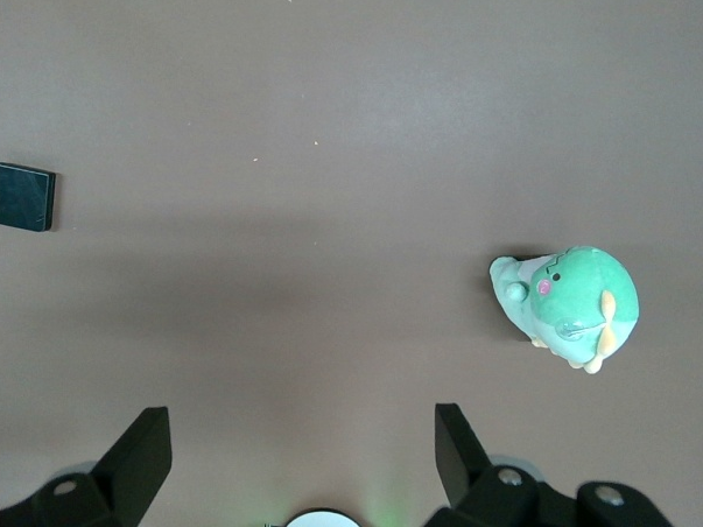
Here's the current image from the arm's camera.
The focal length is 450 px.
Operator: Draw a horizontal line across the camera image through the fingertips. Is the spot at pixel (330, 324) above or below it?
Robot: Above
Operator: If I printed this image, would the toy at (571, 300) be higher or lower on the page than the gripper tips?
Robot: Higher
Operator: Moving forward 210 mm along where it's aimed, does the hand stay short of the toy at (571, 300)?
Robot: Yep
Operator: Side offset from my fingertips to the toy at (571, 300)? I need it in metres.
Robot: 0.26 right
